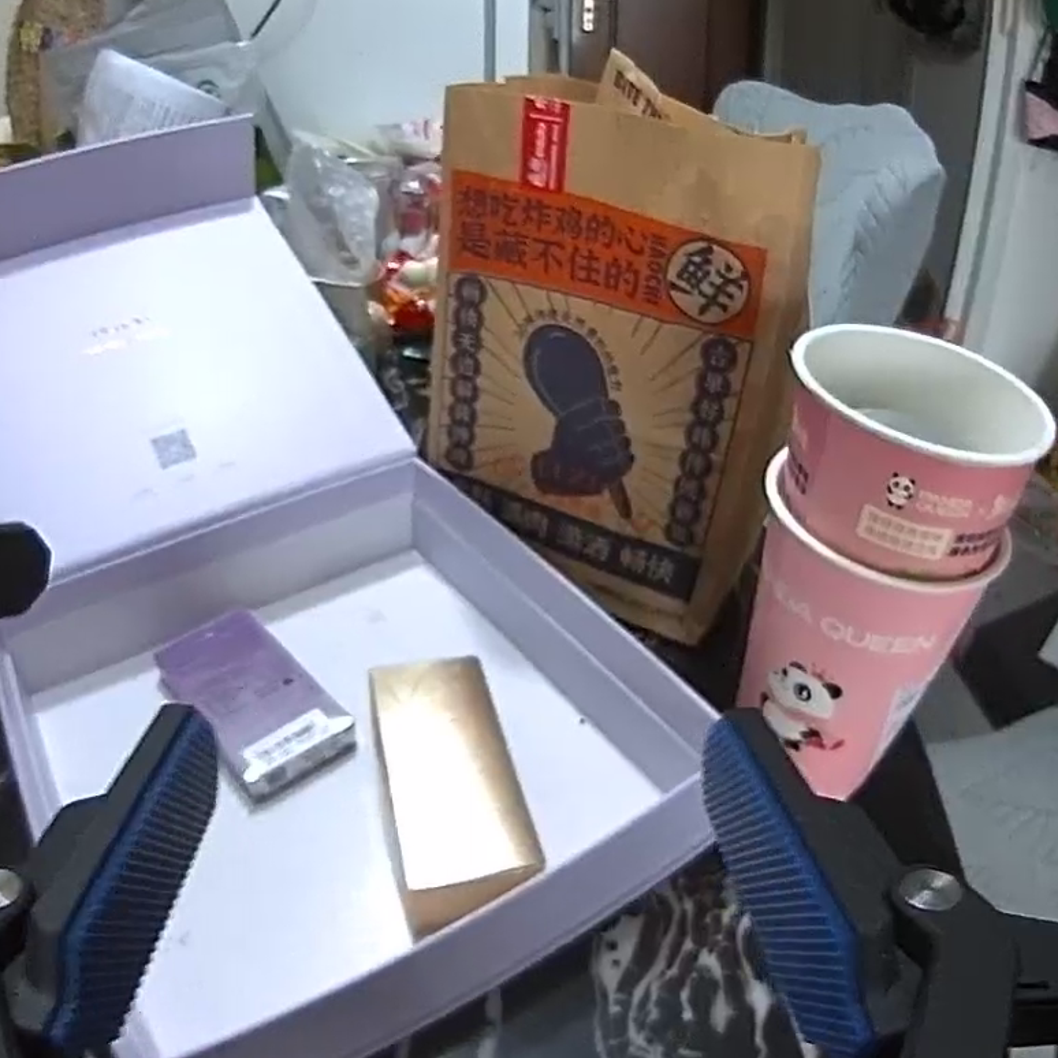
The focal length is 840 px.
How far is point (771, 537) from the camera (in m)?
0.257
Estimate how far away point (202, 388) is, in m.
0.404
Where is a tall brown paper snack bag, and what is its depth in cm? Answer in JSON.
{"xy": [618, 324], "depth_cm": 33.1}
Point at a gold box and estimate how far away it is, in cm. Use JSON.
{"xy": [459, 819], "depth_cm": 26.0}
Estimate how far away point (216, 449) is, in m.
0.387
